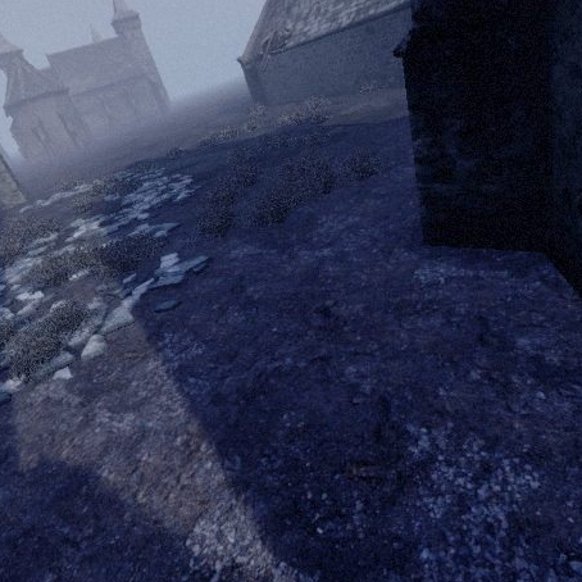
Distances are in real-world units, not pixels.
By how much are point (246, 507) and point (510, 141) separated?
3.92 metres

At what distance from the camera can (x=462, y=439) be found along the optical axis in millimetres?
2741

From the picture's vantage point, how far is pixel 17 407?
4.77 meters

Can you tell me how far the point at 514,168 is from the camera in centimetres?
399

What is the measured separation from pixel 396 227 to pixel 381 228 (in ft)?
0.74

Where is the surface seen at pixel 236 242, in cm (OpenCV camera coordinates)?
(-95, -84, 721)

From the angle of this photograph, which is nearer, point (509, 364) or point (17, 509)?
point (509, 364)

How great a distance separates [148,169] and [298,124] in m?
6.53

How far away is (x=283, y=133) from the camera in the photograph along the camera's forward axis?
15870 millimetres

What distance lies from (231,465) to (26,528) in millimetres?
1677

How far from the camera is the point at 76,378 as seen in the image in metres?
4.91

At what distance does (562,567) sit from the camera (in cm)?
200

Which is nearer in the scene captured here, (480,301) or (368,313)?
(480,301)

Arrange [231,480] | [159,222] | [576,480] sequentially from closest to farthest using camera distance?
[576,480] → [231,480] → [159,222]

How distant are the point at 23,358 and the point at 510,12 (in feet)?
20.3

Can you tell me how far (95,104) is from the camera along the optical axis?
6841 cm

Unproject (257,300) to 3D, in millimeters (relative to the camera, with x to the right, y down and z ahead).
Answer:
(-428, 121, 5217)

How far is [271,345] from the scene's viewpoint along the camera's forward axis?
430 cm

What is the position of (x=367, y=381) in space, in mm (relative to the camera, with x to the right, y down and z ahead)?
(646, 762, 3454)

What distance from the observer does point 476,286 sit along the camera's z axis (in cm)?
411

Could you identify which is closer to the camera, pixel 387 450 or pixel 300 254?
pixel 387 450

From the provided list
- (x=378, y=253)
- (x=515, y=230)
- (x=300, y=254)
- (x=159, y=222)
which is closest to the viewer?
(x=515, y=230)

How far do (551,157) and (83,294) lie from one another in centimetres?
711
